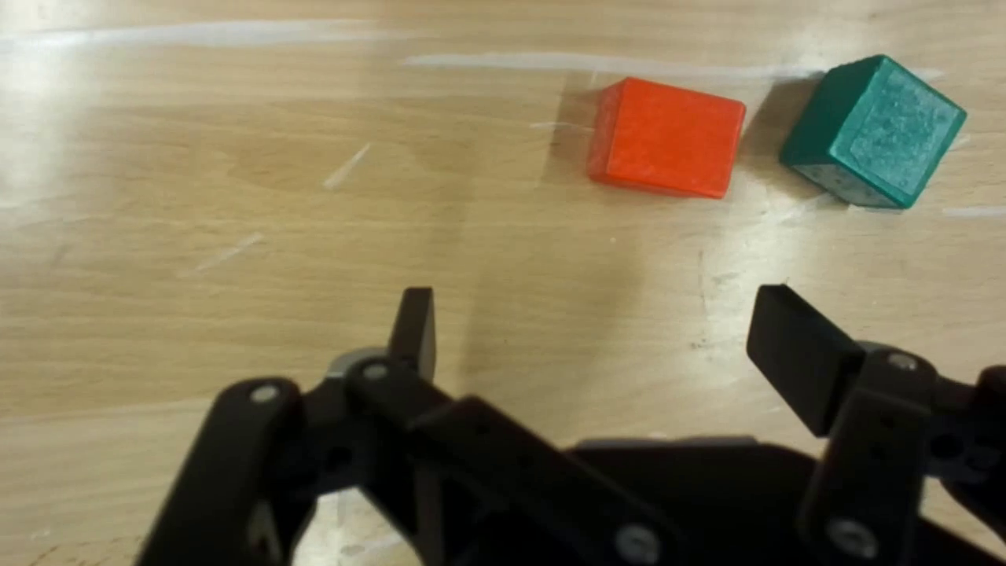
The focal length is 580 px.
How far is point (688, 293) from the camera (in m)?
0.197
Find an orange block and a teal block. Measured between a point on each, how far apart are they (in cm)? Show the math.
Orange block: at (675, 139), depth ≈ 16.6 cm
Teal block: at (878, 134), depth ≈ 17.1 cm
Offset across the image ≈ 6.2 cm
Depth offset = 17.1 − 16.6 = 0.5 cm
Total distance = √(offset across the image² + depth offset²) = √(6.2² + 0.5²) = 6.2 cm
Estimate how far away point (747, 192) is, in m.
0.195
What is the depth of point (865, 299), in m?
0.205
